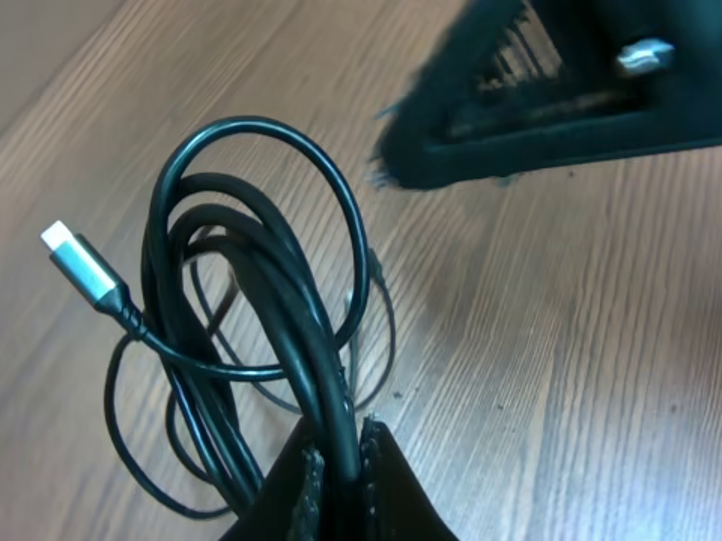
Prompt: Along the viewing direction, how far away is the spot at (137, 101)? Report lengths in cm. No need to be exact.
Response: The camera is 47 cm from the spot at (137, 101).

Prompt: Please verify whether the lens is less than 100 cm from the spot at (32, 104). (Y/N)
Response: Y.

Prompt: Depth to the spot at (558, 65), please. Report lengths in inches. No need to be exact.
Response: It's roughly 4 in from the lens.

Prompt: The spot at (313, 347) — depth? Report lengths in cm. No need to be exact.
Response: It's roughly 9 cm from the lens.

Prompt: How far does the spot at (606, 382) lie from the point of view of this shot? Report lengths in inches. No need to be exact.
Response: I'd estimate 15 in.

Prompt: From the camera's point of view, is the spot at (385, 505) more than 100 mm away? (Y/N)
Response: N.

